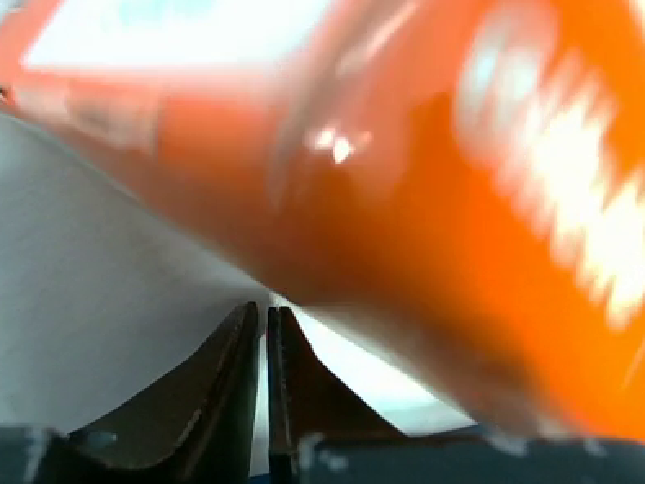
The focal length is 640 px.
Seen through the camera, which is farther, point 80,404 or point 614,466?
point 80,404

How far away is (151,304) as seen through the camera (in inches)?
5.26

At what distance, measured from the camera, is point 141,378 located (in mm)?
137

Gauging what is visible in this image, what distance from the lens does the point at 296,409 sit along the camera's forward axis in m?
0.085

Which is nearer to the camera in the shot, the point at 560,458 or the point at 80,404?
the point at 560,458

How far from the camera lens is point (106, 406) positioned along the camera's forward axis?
0.439ft

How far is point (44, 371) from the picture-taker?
0.124 meters

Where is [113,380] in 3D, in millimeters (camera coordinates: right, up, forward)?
(-44, -29, 133)

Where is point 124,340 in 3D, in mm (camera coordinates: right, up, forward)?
(-41, -21, 132)

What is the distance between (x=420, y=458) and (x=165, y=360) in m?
0.114

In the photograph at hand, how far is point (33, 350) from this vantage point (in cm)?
12.1

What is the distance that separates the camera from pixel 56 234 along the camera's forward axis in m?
0.118

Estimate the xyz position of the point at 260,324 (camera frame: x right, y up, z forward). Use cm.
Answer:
(-1.4, -1.9, 14.9)

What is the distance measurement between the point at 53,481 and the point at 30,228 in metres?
0.094

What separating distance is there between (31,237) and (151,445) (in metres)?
0.062

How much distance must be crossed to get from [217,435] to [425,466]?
0.051 metres

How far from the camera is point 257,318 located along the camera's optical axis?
0.461 ft

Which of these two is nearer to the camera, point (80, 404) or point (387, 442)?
point (387, 442)

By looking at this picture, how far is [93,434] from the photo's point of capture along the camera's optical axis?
7.5 cm

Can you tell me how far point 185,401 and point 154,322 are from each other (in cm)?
5.1
